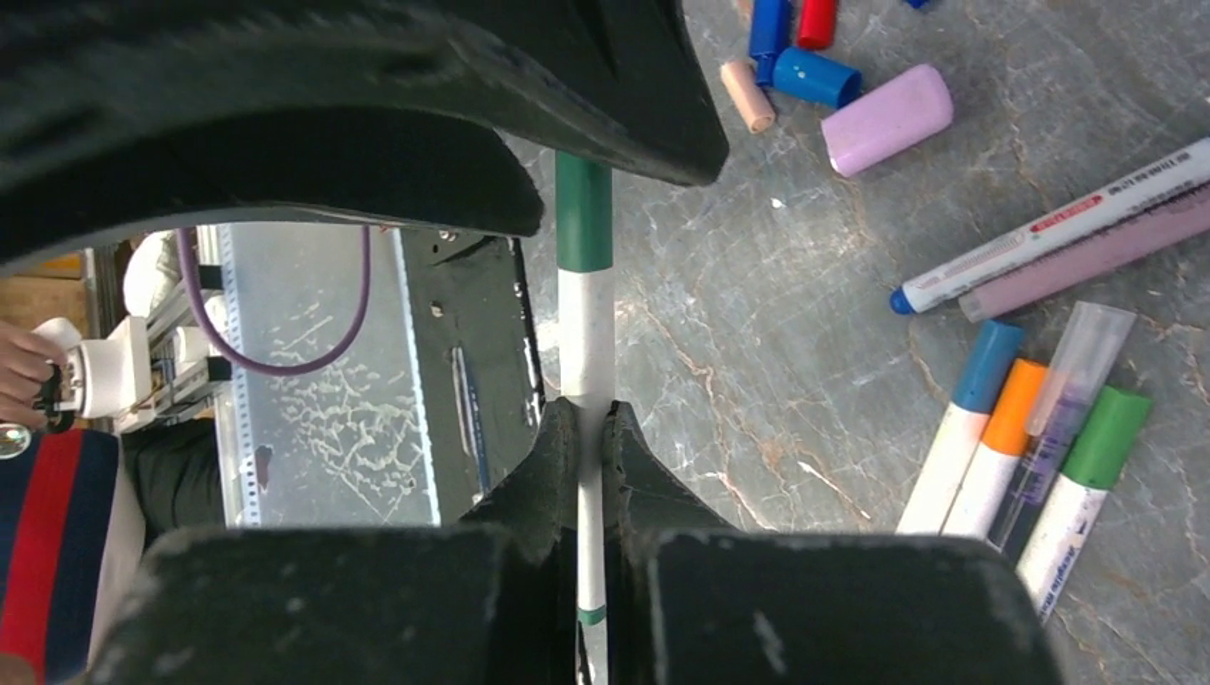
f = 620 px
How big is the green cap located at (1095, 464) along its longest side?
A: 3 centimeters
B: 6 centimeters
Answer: A: 3 centimeters
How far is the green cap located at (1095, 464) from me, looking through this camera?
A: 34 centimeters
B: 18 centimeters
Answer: B: 18 centimeters
